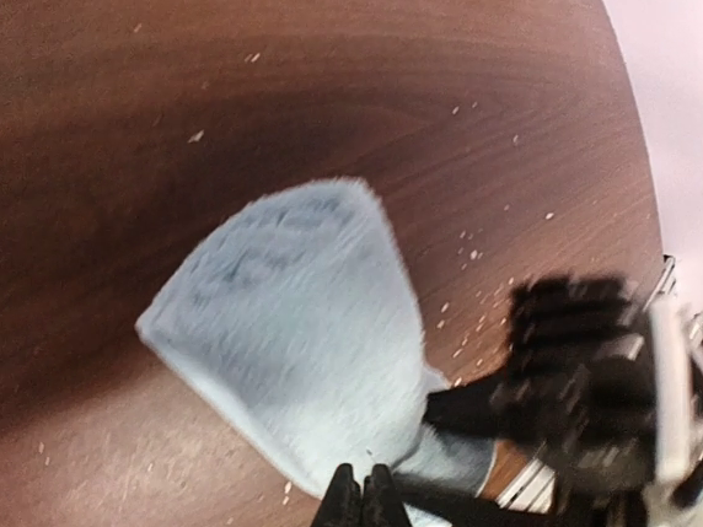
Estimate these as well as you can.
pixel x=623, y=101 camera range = 44.1 centimeters
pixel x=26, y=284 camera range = 11.7 centimeters
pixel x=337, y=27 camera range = 19.3 centimeters
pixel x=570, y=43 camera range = 35.5 centimeters
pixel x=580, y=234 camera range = 33.6 centimeters
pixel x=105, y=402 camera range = 13.2 centimeters
